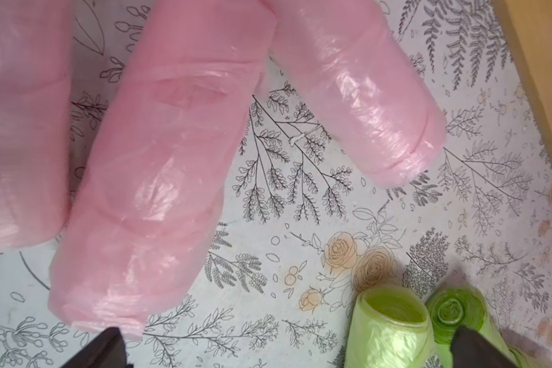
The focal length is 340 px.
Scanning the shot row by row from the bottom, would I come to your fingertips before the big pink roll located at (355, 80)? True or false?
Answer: True.
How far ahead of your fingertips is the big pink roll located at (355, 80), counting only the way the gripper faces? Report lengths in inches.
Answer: 3.8
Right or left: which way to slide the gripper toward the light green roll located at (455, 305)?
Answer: right
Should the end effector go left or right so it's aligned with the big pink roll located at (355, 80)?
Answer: right
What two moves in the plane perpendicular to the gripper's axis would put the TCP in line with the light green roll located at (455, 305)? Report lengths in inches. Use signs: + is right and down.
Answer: [5.3, 5.8]
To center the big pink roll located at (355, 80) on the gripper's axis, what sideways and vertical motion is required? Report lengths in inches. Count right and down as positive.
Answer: [1.1, -1.7]
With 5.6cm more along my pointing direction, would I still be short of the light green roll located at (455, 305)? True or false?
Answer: True.
